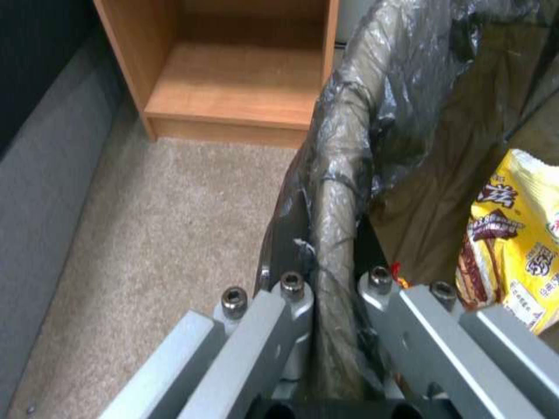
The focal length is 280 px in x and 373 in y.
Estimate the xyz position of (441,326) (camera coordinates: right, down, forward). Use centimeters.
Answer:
(4.1, 2.1, 7.1)

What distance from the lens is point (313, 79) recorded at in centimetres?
65.4

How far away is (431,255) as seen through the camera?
0.833 ft

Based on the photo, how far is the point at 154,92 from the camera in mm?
644

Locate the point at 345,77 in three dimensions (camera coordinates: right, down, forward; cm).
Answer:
(2.9, -4.5, 12.4)

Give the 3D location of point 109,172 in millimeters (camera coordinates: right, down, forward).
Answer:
(-379, -70, 633)

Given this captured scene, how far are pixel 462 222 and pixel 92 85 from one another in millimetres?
696

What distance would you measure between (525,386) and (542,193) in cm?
17.8

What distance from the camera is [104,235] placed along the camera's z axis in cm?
56.6

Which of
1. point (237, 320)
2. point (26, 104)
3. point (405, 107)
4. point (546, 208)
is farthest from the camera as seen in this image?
point (26, 104)

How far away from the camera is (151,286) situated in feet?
1.70

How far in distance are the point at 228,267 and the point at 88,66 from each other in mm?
431

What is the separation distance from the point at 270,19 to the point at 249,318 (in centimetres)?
80.7

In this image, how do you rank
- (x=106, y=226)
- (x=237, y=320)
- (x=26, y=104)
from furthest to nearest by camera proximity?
(x=106, y=226)
(x=26, y=104)
(x=237, y=320)

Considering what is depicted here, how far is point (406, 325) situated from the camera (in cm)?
7.9

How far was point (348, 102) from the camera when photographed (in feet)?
0.39

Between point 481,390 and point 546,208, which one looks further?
point 546,208

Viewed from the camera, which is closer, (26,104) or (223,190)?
(26,104)

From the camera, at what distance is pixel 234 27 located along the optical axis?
2.470 feet

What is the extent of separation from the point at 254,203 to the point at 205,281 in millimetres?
154

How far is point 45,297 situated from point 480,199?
638 mm

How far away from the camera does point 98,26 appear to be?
60.2cm

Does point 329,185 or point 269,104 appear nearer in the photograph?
point 329,185
